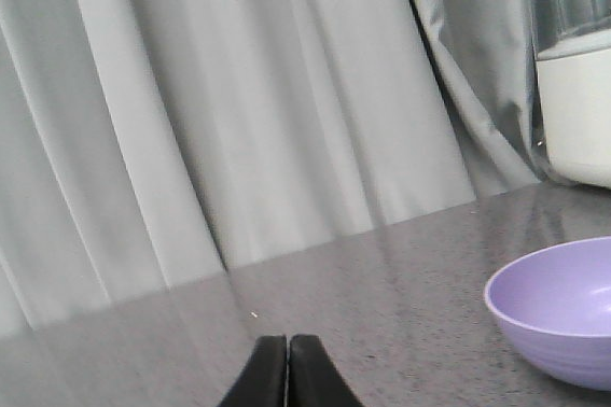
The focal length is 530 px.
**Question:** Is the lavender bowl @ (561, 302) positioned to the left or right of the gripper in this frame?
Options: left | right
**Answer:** right

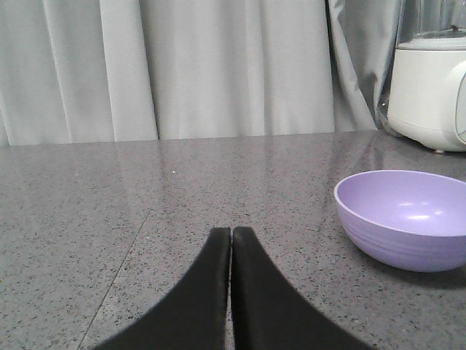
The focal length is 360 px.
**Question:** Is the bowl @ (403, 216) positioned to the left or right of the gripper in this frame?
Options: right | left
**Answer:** right

